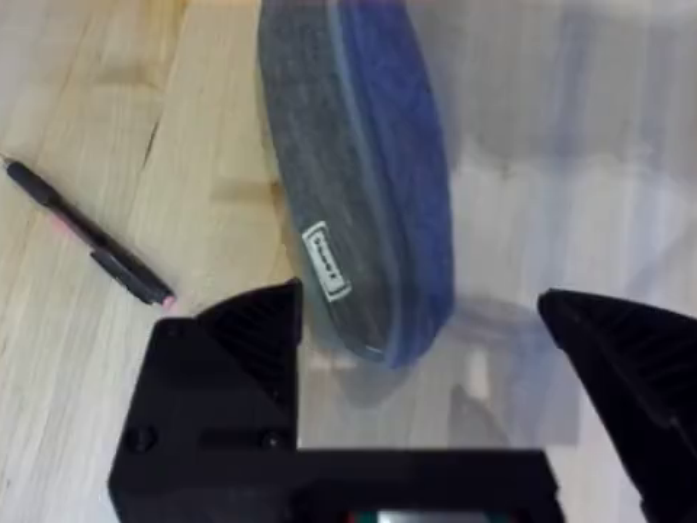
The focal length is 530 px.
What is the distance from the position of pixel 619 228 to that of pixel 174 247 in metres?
0.253

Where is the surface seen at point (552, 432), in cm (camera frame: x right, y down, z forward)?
(10.7, 9.0, 28.8)

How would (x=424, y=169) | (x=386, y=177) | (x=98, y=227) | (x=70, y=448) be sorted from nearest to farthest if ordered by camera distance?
(x=386, y=177)
(x=424, y=169)
(x=70, y=448)
(x=98, y=227)

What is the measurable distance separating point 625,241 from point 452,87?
13.2 cm

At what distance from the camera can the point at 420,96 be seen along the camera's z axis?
0.801ft

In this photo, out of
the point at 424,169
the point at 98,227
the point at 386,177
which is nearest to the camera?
the point at 386,177

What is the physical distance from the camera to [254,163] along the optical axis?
31.4 cm

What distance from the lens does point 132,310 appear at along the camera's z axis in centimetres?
29.4

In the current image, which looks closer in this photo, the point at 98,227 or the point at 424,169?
the point at 424,169

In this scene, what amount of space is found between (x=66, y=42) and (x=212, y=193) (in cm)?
14.3

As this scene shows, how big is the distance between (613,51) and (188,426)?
337 mm

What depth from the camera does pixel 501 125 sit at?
323mm

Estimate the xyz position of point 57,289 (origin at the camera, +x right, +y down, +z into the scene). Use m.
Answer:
(-0.170, 0.016, 0.295)

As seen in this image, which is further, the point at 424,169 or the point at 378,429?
the point at 378,429

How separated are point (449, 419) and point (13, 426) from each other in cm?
24.0

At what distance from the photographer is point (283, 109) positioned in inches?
9.40

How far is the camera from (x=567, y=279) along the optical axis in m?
0.305

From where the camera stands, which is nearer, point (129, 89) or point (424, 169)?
point (424, 169)

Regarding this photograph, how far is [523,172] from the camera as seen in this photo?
1.040ft

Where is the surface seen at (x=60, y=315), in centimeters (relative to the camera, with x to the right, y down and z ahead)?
(-16.6, 3.1, 29.2)

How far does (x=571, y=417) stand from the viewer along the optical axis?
29.0cm

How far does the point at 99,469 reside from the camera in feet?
0.905

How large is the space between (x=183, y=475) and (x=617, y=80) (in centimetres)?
33.5
